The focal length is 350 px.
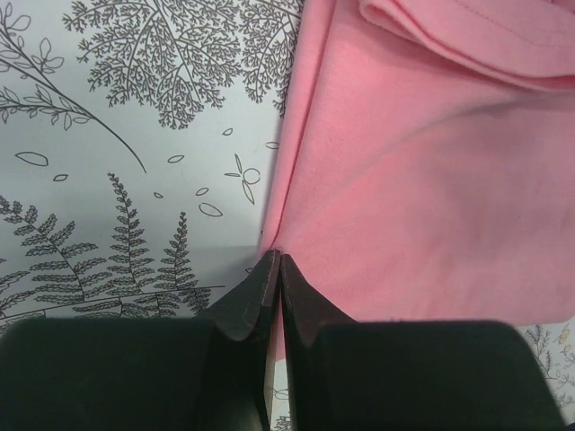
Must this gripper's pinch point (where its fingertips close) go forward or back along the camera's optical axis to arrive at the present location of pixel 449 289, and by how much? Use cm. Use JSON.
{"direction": "forward", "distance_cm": 3.7}

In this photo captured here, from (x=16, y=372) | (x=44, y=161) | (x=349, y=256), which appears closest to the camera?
(x=16, y=372)

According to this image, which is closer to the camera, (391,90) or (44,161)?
(44,161)

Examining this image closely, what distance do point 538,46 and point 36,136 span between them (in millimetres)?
190

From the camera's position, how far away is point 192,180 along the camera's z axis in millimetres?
131

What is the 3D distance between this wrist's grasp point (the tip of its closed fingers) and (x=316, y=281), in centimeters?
2.2

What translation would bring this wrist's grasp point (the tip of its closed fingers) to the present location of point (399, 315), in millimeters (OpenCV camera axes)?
(62, 31, 30)

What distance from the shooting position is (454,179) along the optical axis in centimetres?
16.7

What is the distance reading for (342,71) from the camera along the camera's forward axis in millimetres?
131

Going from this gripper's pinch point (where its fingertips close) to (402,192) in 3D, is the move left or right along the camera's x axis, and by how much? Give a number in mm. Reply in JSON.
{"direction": "right", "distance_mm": 57}

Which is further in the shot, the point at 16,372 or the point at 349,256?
the point at 349,256

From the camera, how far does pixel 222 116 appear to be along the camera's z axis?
127 mm

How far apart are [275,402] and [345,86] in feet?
0.510

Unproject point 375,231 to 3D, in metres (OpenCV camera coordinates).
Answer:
(0.043, 0.006, 0.161)

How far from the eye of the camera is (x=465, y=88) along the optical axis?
0.146 metres

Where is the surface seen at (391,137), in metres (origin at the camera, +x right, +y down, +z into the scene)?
(0.046, -0.034, 0.146)

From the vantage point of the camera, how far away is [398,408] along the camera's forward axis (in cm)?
2.9

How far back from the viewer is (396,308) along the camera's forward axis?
0.177m

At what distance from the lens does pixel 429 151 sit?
158 millimetres

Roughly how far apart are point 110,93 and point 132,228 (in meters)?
0.046

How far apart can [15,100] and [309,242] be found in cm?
11.3

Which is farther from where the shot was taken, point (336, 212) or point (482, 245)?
point (482, 245)

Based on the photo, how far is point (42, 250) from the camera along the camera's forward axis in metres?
0.119

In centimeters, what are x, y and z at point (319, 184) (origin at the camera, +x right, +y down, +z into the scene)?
(1.6, -1.4, 14.2)

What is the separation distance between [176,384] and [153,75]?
0.110 meters

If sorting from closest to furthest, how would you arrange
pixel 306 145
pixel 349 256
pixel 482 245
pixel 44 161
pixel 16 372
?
1. pixel 16 372
2. pixel 44 161
3. pixel 306 145
4. pixel 349 256
5. pixel 482 245

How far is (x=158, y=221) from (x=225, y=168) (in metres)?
0.032
